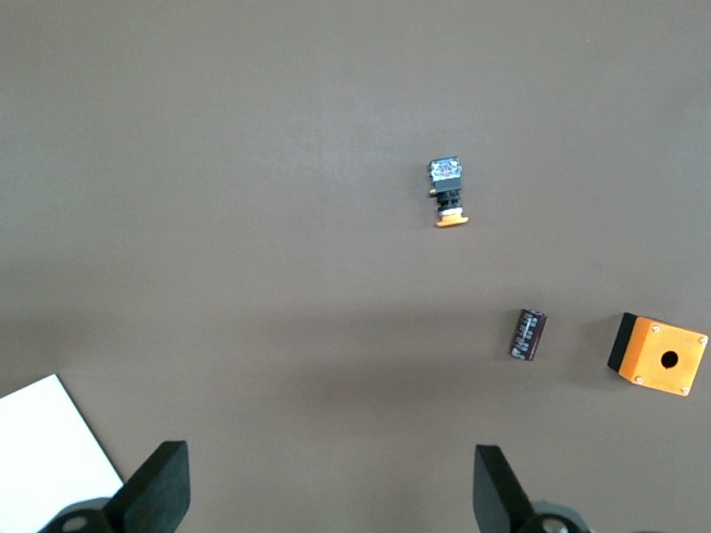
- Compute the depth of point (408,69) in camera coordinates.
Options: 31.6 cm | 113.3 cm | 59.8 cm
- 59.8 cm
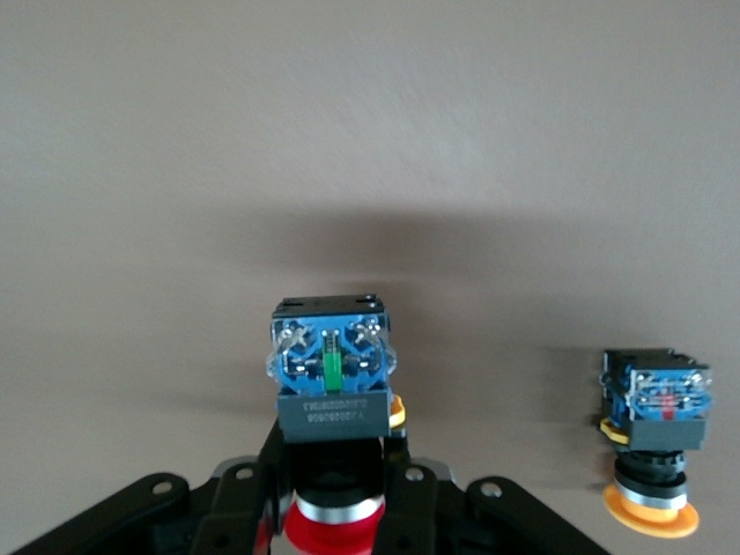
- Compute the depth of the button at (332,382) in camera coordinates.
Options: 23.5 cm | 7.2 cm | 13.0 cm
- 13.0 cm
